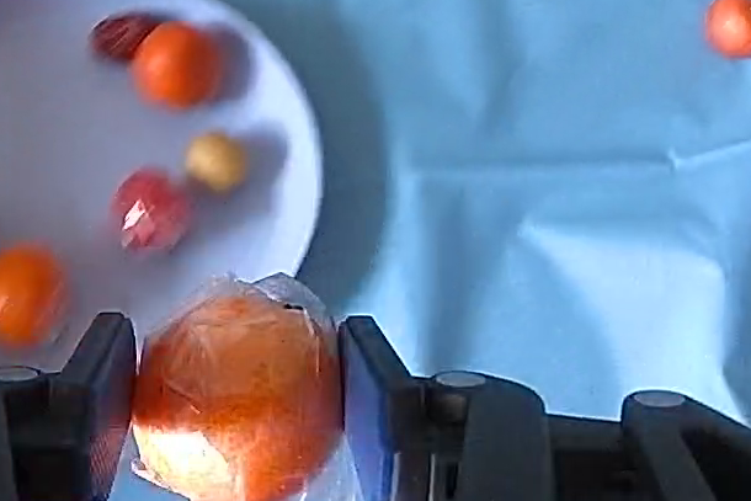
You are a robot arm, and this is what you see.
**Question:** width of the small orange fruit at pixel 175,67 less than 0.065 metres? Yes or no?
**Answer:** Yes.

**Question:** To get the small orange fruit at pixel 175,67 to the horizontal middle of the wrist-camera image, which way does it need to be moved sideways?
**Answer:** right

